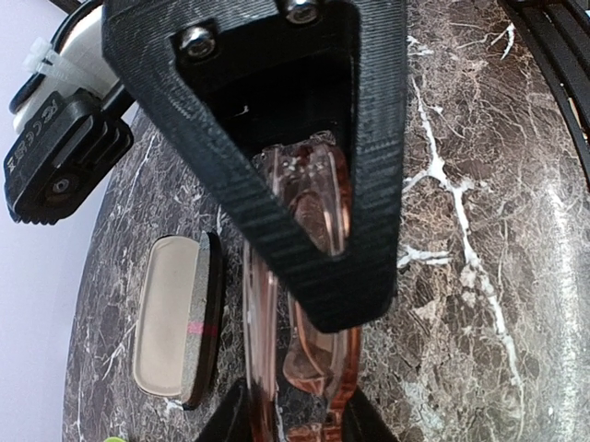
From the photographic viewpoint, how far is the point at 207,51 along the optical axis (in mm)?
54

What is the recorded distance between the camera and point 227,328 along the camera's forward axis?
27.0cm

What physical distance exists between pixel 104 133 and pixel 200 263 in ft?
0.542

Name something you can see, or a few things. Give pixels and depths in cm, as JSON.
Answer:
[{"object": "case", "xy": [171, 317], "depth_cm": 28.0}, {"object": "sunglasses", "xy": [313, 354], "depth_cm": 7.9}]

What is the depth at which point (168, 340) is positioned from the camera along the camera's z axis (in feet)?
0.887

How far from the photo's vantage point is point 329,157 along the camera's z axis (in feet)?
0.249

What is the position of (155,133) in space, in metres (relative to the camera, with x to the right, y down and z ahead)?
(-0.237, -0.161, 0.522)

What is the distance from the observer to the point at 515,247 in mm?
164

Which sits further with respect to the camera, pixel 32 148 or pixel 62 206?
pixel 62 206

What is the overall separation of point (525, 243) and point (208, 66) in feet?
0.662

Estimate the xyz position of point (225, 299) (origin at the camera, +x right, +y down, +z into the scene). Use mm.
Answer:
(-57, 72, 283)

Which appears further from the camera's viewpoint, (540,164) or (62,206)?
(540,164)

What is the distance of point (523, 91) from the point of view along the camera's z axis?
0.621 feet

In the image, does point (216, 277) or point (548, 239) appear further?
point (216, 277)

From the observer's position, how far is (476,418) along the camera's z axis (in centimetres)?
14.0

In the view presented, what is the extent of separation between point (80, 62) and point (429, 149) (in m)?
0.229

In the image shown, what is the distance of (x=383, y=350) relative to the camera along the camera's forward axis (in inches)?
7.53

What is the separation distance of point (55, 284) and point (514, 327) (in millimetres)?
665
